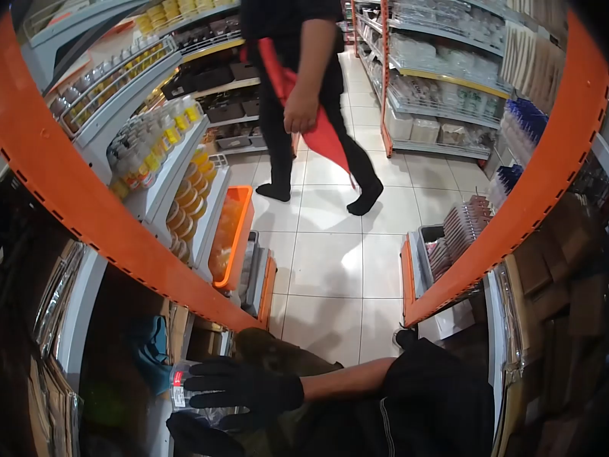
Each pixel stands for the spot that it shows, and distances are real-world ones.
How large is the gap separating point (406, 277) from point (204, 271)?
3.150 ft

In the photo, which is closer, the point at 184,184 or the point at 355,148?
the point at 184,184

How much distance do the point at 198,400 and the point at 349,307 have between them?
1.017 metres

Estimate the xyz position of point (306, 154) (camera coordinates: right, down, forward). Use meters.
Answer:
(0.023, -0.598, 1.829)

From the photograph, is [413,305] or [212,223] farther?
[413,305]

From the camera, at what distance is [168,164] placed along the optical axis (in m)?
0.456

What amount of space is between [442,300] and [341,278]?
649 mm

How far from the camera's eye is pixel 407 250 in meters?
1.134

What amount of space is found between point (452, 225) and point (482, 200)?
0.520ft

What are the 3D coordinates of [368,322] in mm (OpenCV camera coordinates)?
(329, 469, 1083)

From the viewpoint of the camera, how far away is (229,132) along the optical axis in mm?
1779

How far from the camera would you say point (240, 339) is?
627mm

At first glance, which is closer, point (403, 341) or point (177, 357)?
point (177, 357)

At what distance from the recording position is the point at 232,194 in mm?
875

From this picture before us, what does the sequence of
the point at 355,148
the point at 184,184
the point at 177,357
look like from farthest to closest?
the point at 355,148, the point at 184,184, the point at 177,357

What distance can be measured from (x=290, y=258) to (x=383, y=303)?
23.17 inches

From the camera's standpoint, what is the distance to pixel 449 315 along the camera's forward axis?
711 mm

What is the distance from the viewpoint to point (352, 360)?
0.999 m

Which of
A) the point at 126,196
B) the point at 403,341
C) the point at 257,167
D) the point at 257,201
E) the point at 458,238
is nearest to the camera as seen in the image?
the point at 126,196

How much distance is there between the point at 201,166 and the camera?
640mm

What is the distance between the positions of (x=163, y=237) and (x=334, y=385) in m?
0.439

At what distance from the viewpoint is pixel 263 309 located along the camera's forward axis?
1085 mm

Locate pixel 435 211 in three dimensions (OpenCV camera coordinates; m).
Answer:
(0.895, -0.117, 1.409)
